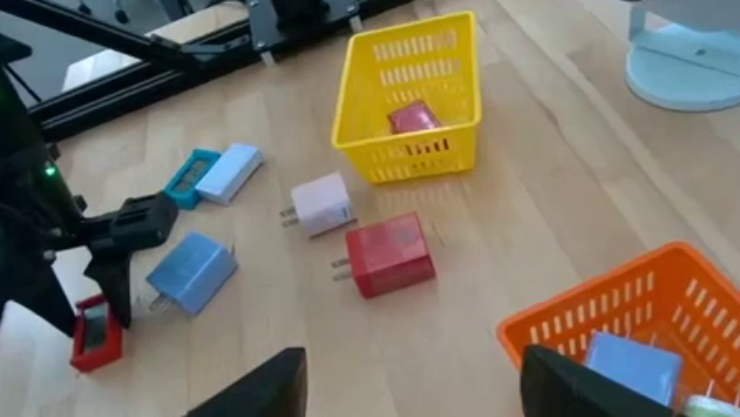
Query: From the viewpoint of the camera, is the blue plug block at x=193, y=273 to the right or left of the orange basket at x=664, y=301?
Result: Left.
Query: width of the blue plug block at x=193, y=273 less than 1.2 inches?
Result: No.
